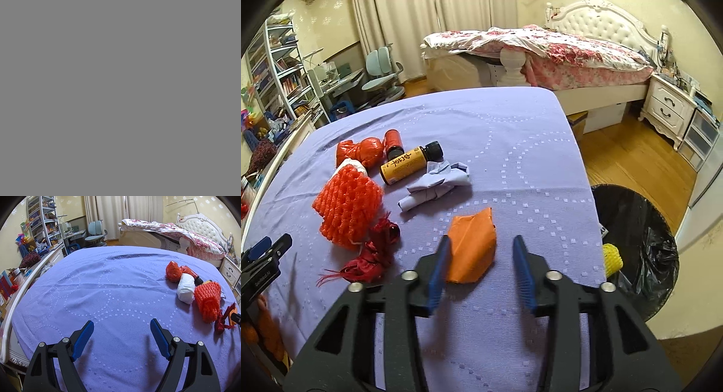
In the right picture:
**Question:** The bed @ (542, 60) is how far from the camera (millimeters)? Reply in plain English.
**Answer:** The depth of the bed @ (542, 60) is 553 mm.

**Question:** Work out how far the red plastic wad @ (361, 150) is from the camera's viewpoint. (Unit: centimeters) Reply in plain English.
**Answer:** From the viewpoint of this photo, the red plastic wad @ (361, 150) is 19.6 cm away.

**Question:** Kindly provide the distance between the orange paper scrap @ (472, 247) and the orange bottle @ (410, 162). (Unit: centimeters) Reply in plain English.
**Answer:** The distance of the orange paper scrap @ (472, 247) from the orange bottle @ (410, 162) is about 11.7 cm.

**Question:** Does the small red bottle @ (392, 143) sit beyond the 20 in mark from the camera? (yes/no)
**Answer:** No.

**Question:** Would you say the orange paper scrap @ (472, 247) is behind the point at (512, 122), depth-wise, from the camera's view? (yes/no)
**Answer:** No.

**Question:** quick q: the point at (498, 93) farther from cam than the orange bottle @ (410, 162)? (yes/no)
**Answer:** Yes.

